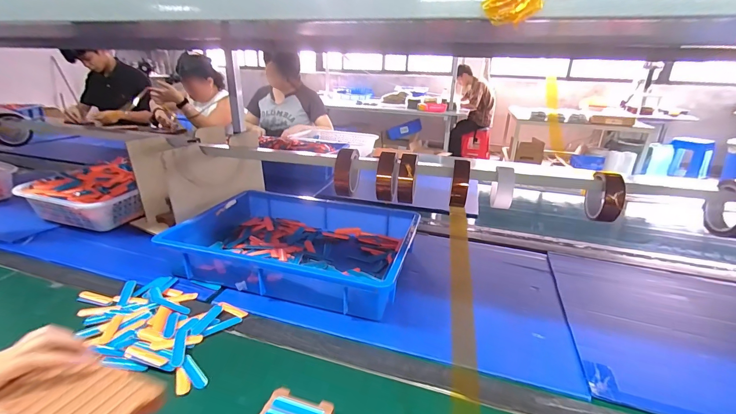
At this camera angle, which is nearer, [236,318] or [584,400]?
[584,400]

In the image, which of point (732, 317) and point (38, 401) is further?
point (732, 317)

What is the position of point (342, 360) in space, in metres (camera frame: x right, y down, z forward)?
(-0.034, 0.208, 0.468)

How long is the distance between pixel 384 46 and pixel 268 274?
5.983 feet

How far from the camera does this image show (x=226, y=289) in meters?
0.60

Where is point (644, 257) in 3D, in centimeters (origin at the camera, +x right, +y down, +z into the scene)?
(61.5, 11.4, 76.8)

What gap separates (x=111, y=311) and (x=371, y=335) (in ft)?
1.30

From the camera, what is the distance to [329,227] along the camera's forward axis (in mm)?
814

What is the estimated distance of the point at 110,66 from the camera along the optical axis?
6.837ft

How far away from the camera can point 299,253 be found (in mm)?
705

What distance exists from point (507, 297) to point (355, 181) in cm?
37.5

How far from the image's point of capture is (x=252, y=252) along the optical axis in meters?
0.68

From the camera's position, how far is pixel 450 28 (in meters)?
2.29

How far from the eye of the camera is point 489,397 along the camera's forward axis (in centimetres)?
41.5

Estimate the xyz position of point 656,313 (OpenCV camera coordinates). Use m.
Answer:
(0.498, 0.184, 0.593)

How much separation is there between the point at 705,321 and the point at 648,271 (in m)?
0.15

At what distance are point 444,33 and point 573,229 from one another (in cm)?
179.2

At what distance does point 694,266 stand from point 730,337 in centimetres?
24.8

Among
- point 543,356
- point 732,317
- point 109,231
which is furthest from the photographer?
point 109,231

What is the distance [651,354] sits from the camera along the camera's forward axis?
53.6 cm

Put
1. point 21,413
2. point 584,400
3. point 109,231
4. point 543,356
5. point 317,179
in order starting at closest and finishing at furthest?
point 21,413
point 584,400
point 543,356
point 109,231
point 317,179

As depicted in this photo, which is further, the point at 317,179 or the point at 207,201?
the point at 317,179

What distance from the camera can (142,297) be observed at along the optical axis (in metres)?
0.57
